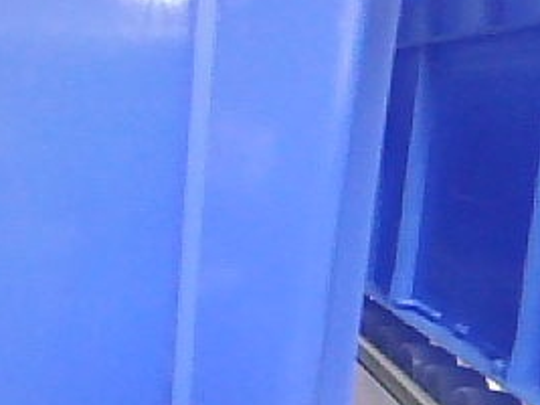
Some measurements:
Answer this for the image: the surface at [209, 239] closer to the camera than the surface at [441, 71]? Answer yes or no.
Yes.
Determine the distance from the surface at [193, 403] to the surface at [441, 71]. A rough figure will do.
255 mm.
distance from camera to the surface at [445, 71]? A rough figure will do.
413 mm.
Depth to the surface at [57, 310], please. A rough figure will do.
189 mm.
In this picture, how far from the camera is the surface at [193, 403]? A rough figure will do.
194 mm.
